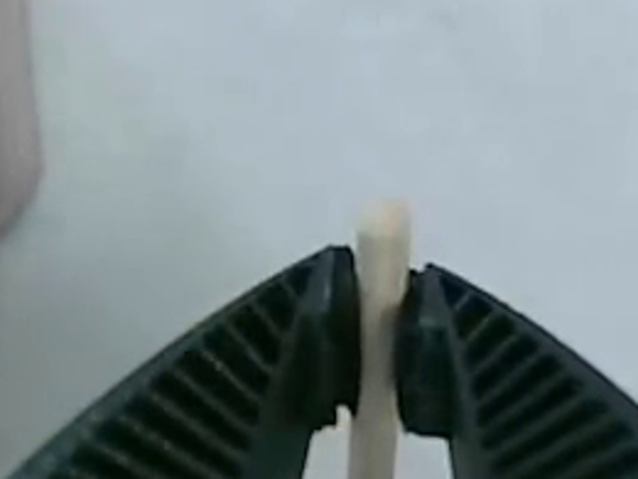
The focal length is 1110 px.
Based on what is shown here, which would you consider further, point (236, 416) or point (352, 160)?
point (352, 160)

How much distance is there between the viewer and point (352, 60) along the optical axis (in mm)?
207

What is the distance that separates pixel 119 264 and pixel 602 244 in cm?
9.2

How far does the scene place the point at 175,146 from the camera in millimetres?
215

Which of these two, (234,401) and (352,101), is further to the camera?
(352,101)

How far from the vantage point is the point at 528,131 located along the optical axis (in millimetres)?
200

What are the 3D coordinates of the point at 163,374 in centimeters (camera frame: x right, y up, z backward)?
(-1.5, -1.3, -11.2)

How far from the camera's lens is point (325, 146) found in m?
0.21

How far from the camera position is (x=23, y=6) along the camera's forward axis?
0.22 meters

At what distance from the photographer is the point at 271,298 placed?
12.7 cm

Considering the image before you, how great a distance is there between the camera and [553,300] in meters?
0.20

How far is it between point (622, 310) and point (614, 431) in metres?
0.10

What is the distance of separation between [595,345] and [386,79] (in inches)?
2.42

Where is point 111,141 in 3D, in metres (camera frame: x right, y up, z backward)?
(-0.040, 0.019, -0.218)

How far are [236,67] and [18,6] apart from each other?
0.144ft

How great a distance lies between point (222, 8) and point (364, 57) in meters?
0.03

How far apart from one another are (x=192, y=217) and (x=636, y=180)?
8.3 cm

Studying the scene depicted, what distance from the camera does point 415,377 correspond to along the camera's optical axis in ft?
0.41

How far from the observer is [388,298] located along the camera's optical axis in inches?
5.44

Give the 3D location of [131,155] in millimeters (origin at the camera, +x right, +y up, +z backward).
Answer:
(-36, 16, -218)
